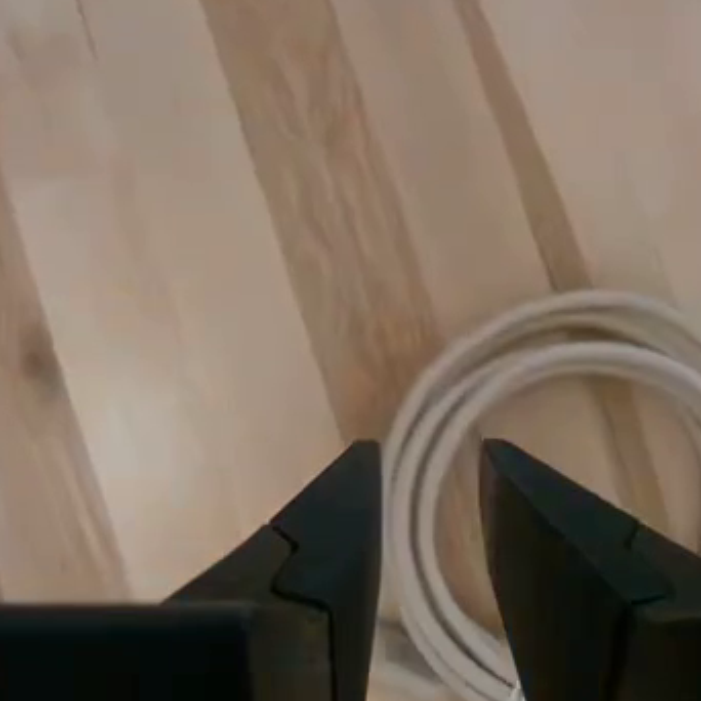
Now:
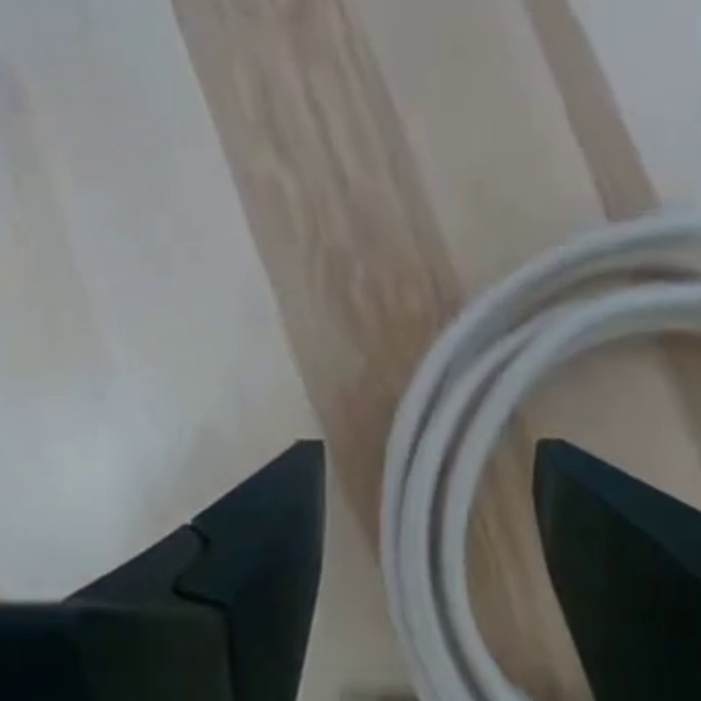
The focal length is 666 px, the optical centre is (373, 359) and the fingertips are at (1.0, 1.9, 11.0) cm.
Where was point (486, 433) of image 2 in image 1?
[453, 442]
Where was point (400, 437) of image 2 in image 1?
[395, 440]
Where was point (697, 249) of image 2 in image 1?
[618, 316]
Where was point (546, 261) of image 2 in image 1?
[501, 325]
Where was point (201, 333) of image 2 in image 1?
[259, 362]
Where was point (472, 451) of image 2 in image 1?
[443, 453]
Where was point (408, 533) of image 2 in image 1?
[397, 512]
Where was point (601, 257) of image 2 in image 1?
[546, 318]
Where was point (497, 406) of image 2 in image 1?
[462, 423]
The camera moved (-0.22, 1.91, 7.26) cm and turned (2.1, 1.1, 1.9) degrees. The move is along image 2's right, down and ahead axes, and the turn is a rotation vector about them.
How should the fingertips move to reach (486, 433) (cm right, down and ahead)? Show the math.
In image 1: (453, 442)
Lens distortion: small
With the camera's turn undone = (453, 442) rotated by (-2.1, -1.1, -1.9) degrees = (444, 464)
Parallax in x = 444 − 486 = -42 px
Pixels from centre = 444 − 373 = 71 px
Depth = (focal length × move right − pixels from centre × move ahead) / parallax = (666 × (-0.22) − 71 × 7.26) / (-42) = (-146.52 − 515.46) / (-42) = -661.98 / (-42) = 15.8 cm
Right of the camera = (x − centre x) × depth / focal length = (486 − 373) × 15.8 / 666 = 2.7 cm
Down from the camera = (y − centre y) × depth / focal length = (433 − 359) × 15.8 / 666 = 1.8 cm
Offset = (right, down, depth) − fingertips = (2.7, 1.8, 15.8) − (1.0, 1.9, 11.0) = (1.7, -0.1, 4.8) cm
Between the fingers? no
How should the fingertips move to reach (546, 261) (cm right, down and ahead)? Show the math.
In image 1: (501, 325)
Lens distortion: small
With the camera's turn undone = (501, 325) rotated by (-2.1, -1.1, -1.9) degrees = (487, 346)
Parallax in y = 346 − 261 = 85 px
Pixels from centre = 346 − 359 = -13 px
Depth = (focal length × move down − pixels from centre × move ahead) / parallax = (666 × 1.91 − (-13) × 7.26) / 85 = (1272.06 − (-94.38)) / 85 = 1366.44 / 85 = 16.1 cm
Right of the camera = (x − centre x) × depth / focal length = (546 − 373) × 16.1 / 666 = 4.2 cm
Down from the camera = (y − centre y) × depth / focal length = (261 − 359) × 16.1 / 666 = -2.4 cm
Offset = (right, down, depth) − fingertips = (4.2, -2.4, 16.1) − (1.0, 1.9, 11.0) = (3.2, -4.3, 5.1) cm
Between the fingers? no
